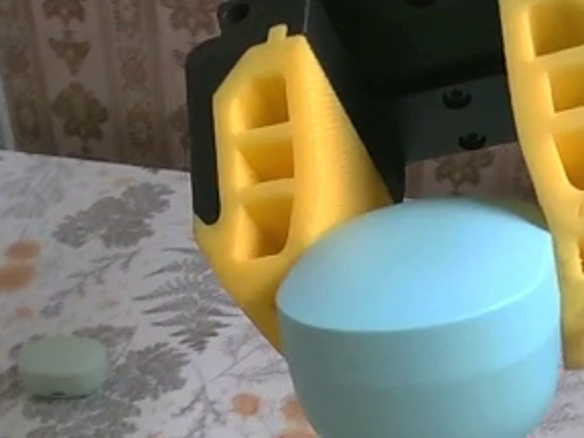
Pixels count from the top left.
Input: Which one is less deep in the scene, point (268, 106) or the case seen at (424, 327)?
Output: That's the case seen at (424, 327).
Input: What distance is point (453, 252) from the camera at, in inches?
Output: About 4.3 in from the camera.
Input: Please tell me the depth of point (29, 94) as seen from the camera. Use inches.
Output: About 36.0 in from the camera.
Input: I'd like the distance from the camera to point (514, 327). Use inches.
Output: Depth: 3.8 in.
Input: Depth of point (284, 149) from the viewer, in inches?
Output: I'd say 5.7 in.
